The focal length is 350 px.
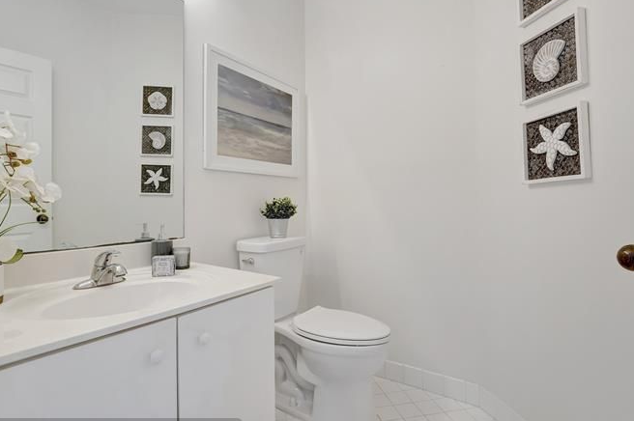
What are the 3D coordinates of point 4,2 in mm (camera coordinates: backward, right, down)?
(-971, -918, -611)

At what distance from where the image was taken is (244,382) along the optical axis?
1.10 m

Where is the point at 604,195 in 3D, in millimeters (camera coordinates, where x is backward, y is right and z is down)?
(-1135, 908, -49)

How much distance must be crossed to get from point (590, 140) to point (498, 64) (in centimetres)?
61

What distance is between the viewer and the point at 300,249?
73.0 inches

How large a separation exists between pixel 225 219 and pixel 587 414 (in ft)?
5.15

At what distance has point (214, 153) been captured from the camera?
160 cm

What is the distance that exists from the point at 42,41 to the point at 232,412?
4.25 ft

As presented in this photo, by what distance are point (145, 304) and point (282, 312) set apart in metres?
0.75

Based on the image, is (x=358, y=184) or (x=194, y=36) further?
(x=358, y=184)

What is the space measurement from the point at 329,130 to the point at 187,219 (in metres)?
1.10

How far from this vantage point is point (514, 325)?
1.55 meters

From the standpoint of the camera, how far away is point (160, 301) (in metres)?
1.15

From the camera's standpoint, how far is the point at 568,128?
4.10 feet

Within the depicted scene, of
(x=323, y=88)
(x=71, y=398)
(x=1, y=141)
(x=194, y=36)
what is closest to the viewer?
(x=71, y=398)

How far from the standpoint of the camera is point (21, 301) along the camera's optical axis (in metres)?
0.90

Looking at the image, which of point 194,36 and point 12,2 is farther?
point 194,36

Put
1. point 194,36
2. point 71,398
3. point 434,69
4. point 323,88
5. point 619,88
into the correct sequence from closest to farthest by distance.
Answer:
point 71,398 < point 619,88 < point 194,36 < point 434,69 < point 323,88

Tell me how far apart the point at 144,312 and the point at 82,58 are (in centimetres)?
91

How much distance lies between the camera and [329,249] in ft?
7.27

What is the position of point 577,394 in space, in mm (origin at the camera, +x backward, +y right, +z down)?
(-1265, 903, 638)

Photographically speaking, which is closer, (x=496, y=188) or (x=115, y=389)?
(x=115, y=389)

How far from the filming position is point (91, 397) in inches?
28.6
